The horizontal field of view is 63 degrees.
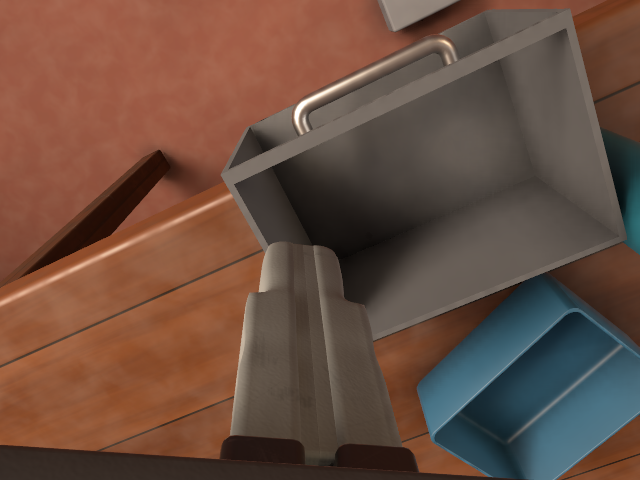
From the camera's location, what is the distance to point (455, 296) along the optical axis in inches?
13.09

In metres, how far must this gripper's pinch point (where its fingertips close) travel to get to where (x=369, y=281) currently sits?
0.250

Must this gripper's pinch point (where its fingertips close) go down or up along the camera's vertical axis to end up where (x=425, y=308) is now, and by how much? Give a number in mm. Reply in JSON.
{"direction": "down", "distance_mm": 31}

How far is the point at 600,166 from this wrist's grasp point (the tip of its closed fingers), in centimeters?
22.6

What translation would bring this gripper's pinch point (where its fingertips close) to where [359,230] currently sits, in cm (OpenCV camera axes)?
(4.1, -2.2, 29.0)

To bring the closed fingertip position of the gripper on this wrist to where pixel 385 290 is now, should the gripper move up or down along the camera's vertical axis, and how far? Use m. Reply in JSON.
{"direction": "down", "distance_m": 0.023}

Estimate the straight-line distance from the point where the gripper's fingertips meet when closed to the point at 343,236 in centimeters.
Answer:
29.4

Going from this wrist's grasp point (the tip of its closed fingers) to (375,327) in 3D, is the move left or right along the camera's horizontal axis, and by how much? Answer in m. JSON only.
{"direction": "right", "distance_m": 0.044}

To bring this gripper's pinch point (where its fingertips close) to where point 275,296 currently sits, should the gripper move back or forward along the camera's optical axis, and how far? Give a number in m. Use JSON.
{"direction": "back", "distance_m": 0.036}

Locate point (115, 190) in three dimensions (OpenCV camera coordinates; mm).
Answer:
(-364, -88, 924)

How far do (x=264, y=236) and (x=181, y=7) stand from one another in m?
0.947

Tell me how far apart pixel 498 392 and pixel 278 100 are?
84.0 centimetres

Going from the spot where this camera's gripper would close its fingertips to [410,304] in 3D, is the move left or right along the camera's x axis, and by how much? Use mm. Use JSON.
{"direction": "right", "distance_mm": 68}

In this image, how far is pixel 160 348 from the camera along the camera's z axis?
49.2 centimetres

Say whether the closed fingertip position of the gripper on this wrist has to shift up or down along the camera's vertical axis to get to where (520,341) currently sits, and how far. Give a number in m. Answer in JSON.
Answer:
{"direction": "down", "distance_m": 0.070}

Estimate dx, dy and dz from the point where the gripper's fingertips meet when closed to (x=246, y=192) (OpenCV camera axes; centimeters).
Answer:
(-3.7, -4.2, 15.9)

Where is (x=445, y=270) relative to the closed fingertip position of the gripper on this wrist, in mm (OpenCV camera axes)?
(95, 8, 211)

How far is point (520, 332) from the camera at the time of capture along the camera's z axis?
43.1 centimetres

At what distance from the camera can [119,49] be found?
1113mm

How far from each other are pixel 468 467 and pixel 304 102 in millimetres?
433
